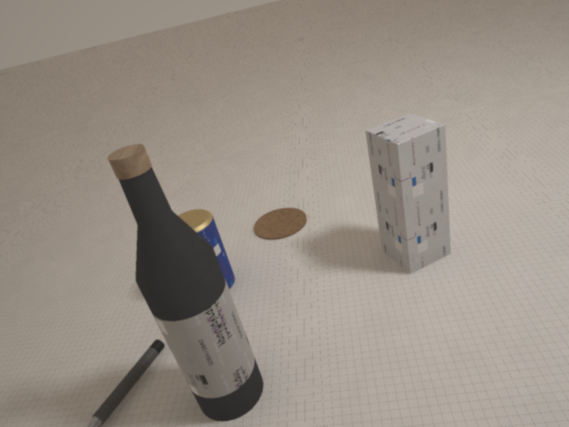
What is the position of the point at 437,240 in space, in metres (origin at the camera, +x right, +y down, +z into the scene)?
(0.207, 0.037, 0.597)

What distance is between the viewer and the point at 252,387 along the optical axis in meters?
0.47

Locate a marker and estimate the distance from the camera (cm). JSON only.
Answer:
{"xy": [126, 385], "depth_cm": 53.0}

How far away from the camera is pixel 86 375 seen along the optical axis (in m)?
0.58

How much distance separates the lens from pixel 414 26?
1.94 meters

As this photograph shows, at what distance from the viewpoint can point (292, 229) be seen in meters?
0.76

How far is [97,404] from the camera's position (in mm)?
532

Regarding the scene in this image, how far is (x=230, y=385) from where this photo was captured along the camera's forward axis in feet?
1.47

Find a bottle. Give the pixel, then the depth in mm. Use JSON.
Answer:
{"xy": [188, 295], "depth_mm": 387}

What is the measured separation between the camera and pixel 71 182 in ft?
4.03

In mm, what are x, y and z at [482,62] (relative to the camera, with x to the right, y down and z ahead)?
(588, -447, 1307)

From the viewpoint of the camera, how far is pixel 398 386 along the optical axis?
46.2cm

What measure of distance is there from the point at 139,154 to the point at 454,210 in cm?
52.8

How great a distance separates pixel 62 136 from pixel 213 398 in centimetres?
153.4

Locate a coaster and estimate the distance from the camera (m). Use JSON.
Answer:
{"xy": [280, 223], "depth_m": 0.783}

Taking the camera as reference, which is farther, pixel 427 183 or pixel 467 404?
pixel 427 183

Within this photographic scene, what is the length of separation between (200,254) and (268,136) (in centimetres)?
83.0

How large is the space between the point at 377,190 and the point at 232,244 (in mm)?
287

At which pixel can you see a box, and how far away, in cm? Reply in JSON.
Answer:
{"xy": [411, 189], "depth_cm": 54.2}

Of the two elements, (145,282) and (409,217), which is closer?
(145,282)

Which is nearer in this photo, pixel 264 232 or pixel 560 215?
pixel 560 215
